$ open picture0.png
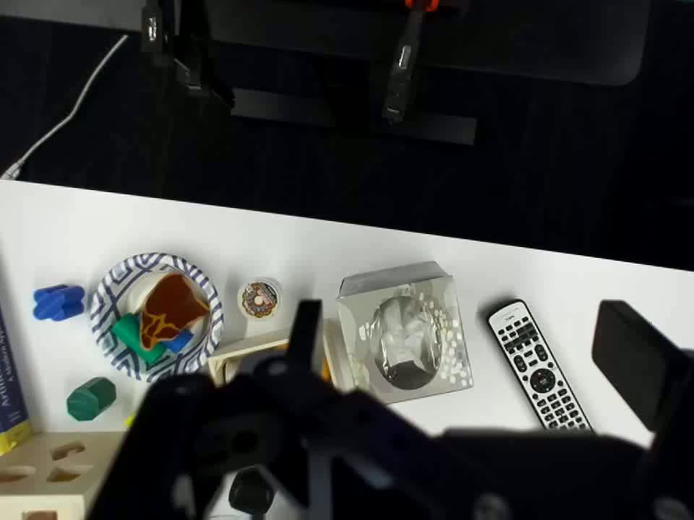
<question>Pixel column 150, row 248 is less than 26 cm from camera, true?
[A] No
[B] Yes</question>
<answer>A</answer>
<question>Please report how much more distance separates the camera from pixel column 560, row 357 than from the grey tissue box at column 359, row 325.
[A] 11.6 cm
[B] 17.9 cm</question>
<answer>A</answer>
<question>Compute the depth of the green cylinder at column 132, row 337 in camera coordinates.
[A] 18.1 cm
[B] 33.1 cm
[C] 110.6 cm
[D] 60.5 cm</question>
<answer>D</answer>
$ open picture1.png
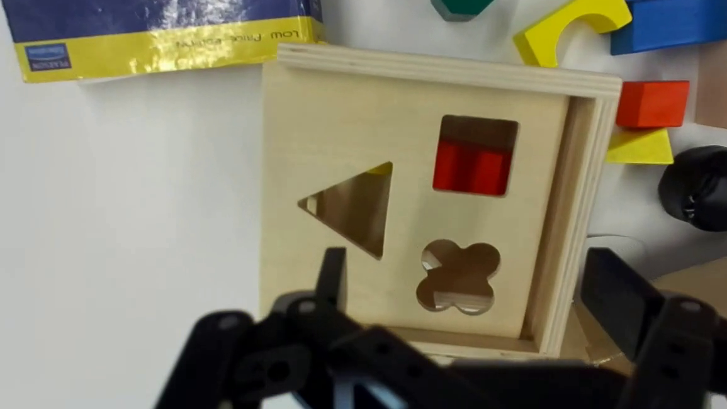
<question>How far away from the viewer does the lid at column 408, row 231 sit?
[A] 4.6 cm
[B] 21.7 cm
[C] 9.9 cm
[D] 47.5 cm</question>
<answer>B</answer>
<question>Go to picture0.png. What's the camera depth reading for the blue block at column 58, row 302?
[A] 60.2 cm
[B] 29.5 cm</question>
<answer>A</answer>
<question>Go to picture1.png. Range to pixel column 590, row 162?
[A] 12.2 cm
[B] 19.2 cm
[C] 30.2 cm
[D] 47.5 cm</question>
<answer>B</answer>
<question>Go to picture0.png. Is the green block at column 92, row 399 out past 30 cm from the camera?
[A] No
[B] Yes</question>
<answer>B</answer>
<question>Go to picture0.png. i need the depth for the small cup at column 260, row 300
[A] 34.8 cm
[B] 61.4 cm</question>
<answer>B</answer>
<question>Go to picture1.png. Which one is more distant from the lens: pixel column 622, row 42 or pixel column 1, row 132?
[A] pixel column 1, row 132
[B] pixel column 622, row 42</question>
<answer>A</answer>
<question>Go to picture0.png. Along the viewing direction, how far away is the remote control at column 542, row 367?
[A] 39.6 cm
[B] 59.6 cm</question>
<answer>B</answer>
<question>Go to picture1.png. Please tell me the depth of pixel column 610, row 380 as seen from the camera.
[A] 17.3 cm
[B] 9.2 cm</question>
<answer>B</answer>
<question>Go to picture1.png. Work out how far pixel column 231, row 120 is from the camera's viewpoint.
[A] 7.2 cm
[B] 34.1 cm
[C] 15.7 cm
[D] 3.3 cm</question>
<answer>B</answer>
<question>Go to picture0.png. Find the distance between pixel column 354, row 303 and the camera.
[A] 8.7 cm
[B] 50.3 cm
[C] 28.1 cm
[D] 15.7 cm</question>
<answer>B</answer>
